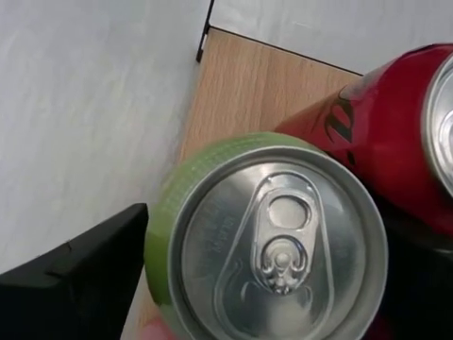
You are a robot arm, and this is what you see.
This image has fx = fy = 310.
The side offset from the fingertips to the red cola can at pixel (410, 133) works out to 4.3 centimeters right.
